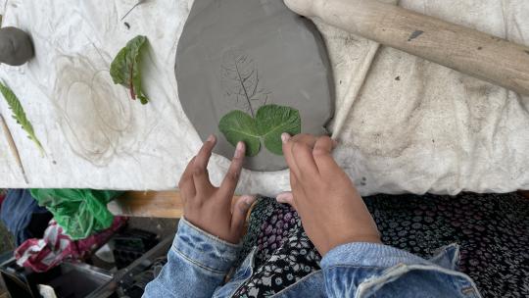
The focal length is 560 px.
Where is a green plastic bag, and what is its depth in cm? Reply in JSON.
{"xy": [77, 209], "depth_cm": 141.2}
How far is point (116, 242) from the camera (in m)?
1.825
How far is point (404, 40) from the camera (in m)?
0.709
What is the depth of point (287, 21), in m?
0.821
